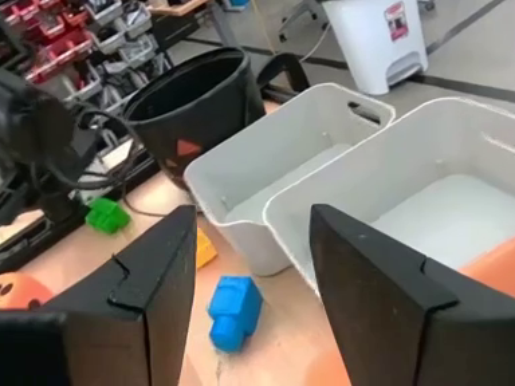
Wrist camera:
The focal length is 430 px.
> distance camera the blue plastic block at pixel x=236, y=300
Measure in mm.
362 mm
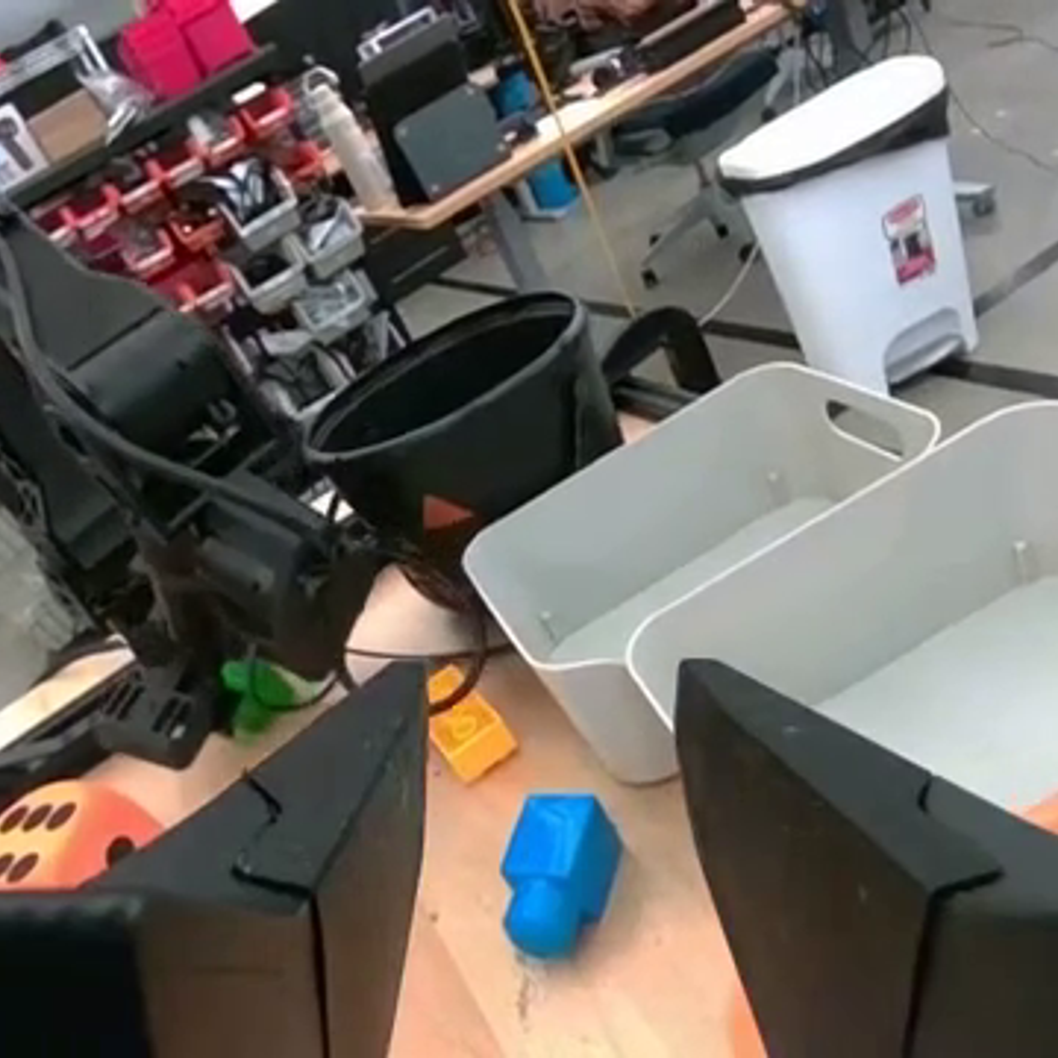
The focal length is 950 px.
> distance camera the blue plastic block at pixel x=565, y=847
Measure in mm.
360 mm
